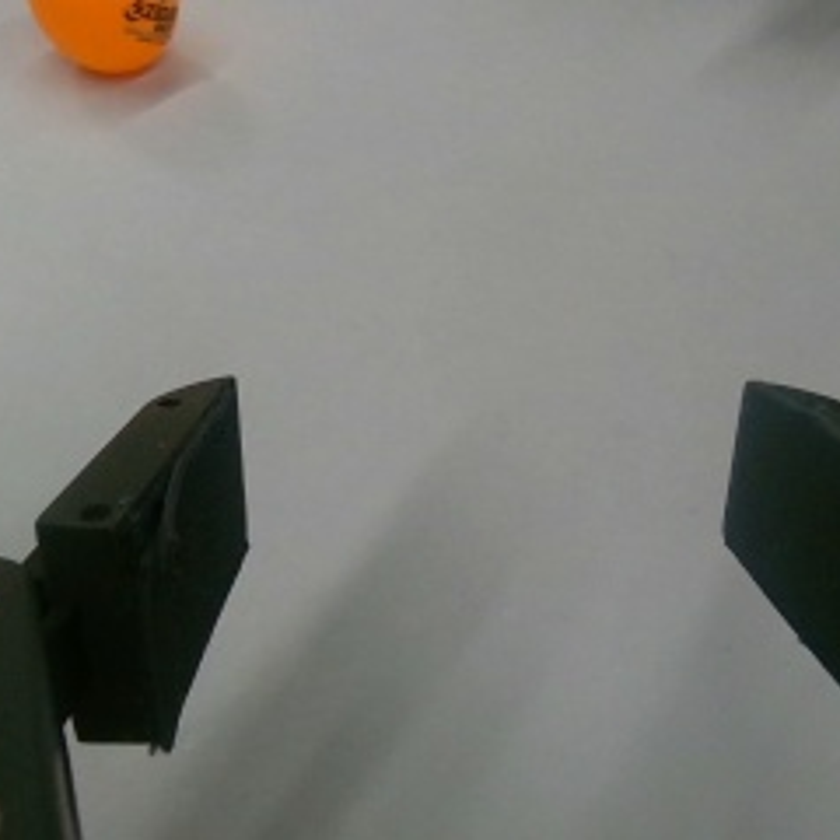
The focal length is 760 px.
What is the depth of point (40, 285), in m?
0.178
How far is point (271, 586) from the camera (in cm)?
14.5
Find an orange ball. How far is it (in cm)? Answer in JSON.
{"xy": [106, 33], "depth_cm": 20.2}
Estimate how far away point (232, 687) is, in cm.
13.5
